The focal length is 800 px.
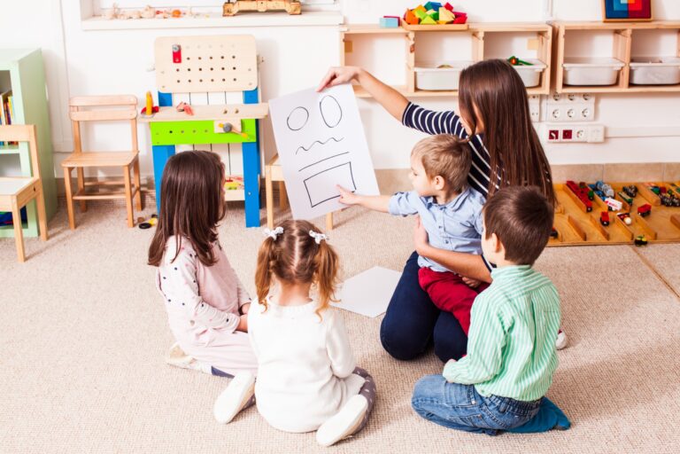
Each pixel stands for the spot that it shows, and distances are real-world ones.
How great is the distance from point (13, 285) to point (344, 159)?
1.38 metres

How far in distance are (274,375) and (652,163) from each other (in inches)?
108

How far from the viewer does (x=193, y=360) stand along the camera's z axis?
2.38 meters

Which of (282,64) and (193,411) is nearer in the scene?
(193,411)

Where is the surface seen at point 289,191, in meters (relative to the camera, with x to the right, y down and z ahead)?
(-0.16, -0.11, 2.61)

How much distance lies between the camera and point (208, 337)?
90.4 inches

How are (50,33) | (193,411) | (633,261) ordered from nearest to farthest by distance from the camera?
(193,411), (633,261), (50,33)

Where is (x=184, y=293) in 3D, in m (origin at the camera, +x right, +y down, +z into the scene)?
(-0.43, 0.19, 2.22)

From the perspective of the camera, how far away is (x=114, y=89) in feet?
12.6

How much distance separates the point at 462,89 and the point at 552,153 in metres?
1.90

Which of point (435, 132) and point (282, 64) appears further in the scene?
point (282, 64)

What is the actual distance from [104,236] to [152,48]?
37.4 inches

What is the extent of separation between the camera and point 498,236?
6.14 feet

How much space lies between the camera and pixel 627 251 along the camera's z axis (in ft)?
10.6

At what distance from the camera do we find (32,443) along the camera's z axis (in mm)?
2057

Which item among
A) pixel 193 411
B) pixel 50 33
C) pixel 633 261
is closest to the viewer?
pixel 193 411

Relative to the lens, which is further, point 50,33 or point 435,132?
point 50,33

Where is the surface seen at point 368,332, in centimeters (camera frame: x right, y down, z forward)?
(9, 35, 261)

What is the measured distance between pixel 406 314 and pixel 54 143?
2276 millimetres

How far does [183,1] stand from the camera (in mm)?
3898

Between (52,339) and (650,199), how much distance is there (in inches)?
106

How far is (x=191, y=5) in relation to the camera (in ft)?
12.8

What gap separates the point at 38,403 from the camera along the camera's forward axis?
223 cm
